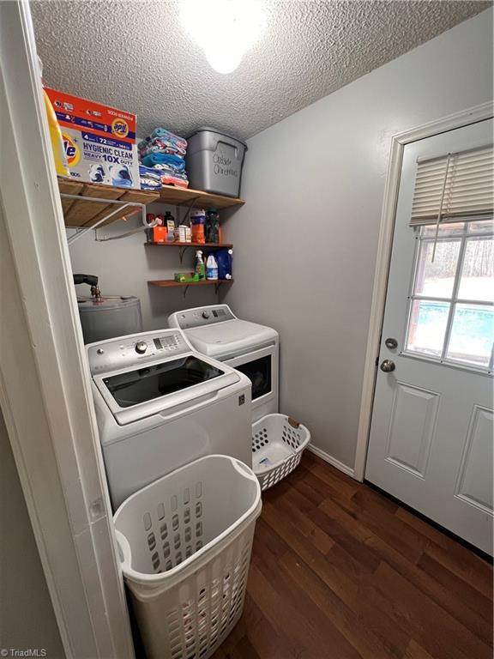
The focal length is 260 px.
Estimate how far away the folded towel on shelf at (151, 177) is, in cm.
166.3
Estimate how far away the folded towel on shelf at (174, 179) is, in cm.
178.5
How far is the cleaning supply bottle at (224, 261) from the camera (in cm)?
234.9
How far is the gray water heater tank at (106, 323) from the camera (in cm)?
156.1
